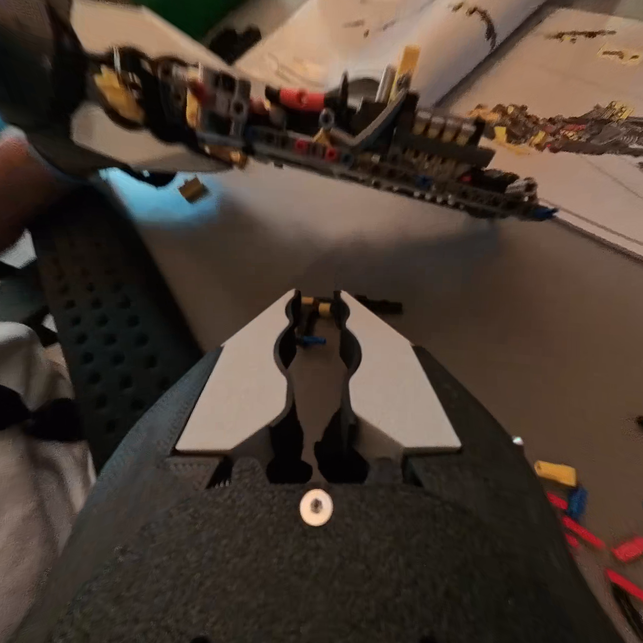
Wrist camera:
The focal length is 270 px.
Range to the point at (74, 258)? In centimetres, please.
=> 26.1 cm.
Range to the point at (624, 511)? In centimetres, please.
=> 13.1 cm.
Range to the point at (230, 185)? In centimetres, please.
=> 27.5 cm.
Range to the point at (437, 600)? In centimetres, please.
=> 3.9 cm.
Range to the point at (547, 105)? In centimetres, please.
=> 21.2 cm.
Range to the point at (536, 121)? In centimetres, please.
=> 21.0 cm.
